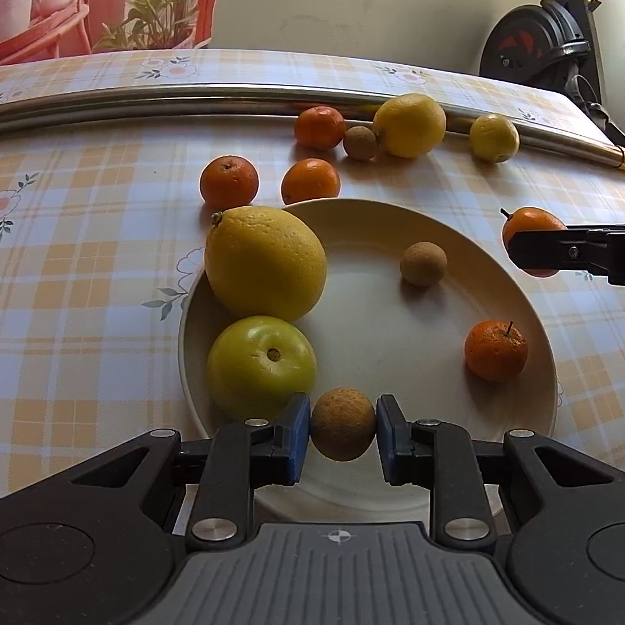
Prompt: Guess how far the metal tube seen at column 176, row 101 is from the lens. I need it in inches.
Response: 12.1 in

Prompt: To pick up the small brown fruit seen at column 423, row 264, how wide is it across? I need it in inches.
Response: 1.1 in

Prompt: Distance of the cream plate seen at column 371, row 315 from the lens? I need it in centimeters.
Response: 24.4 cm

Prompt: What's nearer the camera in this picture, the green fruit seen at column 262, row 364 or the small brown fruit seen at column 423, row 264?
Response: The green fruit

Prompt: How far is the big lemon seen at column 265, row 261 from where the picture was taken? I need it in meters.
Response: 0.181 m

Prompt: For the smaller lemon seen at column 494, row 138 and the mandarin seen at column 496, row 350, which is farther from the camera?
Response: The smaller lemon

